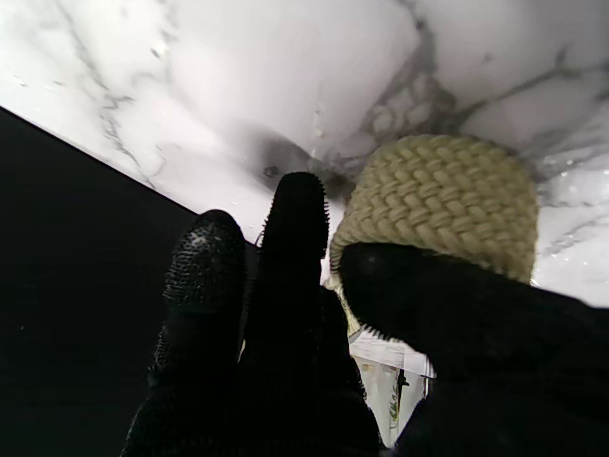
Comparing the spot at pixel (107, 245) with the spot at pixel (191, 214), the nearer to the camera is the spot at pixel (107, 245).
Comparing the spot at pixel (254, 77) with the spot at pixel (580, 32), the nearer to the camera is the spot at pixel (580, 32).
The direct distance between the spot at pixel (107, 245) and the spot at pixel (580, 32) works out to six inches.
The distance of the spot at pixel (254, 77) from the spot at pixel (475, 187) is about two inches.
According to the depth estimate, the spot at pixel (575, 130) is three inches from the camera.
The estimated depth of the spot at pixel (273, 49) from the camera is three inches.
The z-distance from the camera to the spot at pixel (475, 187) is three inches.
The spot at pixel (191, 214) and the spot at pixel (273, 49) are four inches apart.
